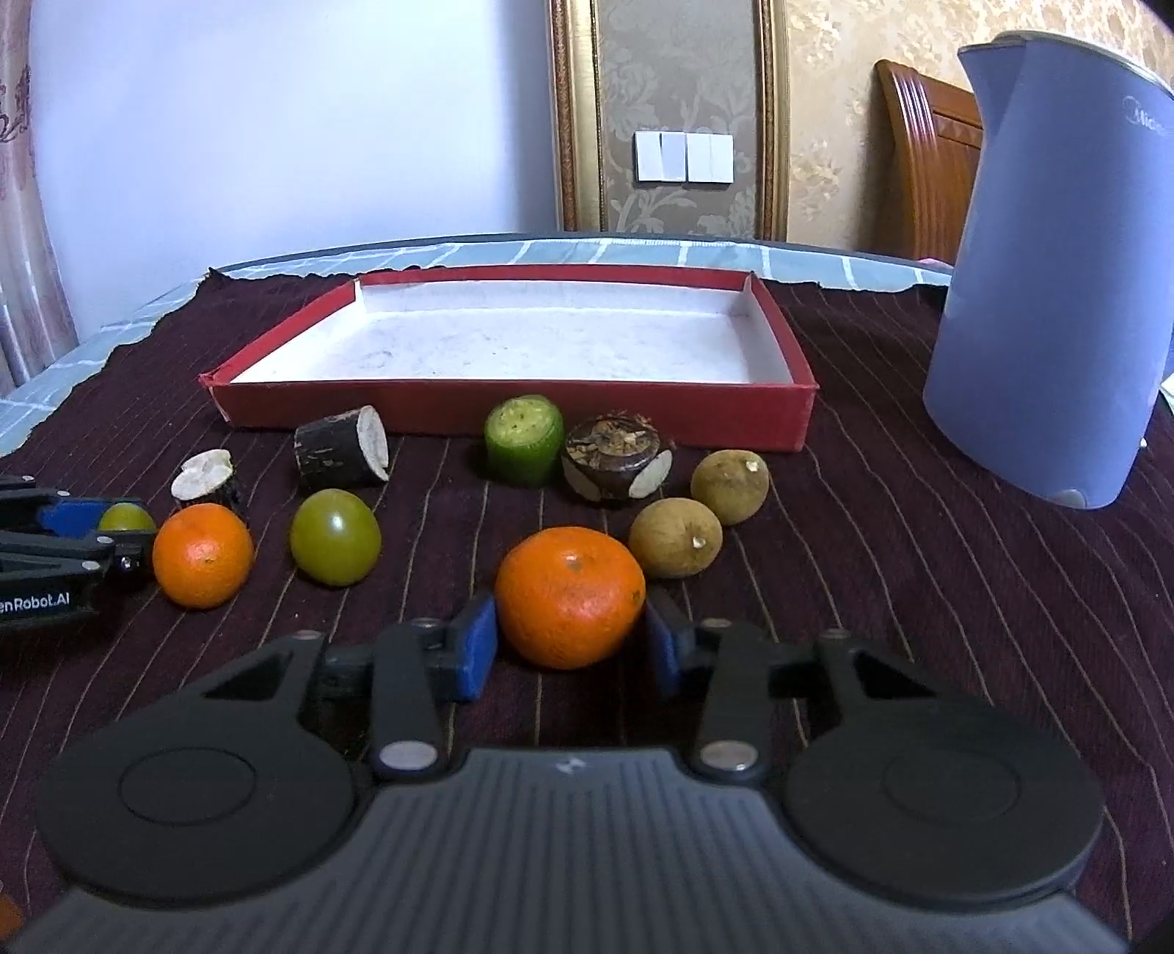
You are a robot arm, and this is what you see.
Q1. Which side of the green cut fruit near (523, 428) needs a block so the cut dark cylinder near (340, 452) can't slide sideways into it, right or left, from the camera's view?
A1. Left.

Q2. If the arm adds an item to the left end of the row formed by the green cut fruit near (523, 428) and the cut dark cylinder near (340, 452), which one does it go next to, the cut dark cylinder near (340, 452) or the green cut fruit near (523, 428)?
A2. The cut dark cylinder.

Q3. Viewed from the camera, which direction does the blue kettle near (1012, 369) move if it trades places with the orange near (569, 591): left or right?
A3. Left.

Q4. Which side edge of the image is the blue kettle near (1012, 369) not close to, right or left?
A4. Left.

